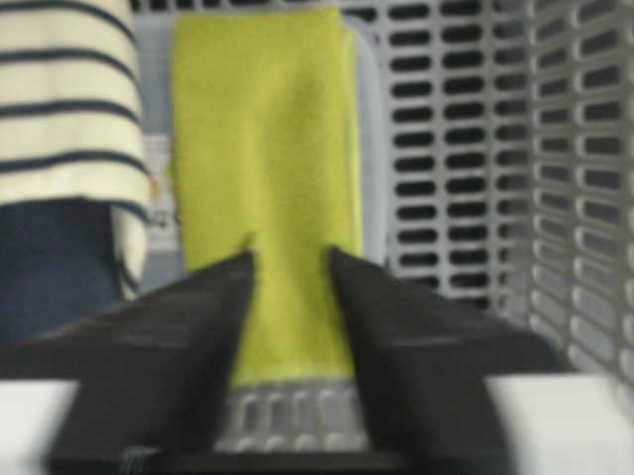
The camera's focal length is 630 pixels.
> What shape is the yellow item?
The yellow item is roughly a tall rectangle.
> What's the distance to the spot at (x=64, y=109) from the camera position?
roughly 0.225 m
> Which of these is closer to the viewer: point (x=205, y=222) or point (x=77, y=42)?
point (x=77, y=42)
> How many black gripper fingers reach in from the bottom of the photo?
There are two black gripper fingers.
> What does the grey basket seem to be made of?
Plastic
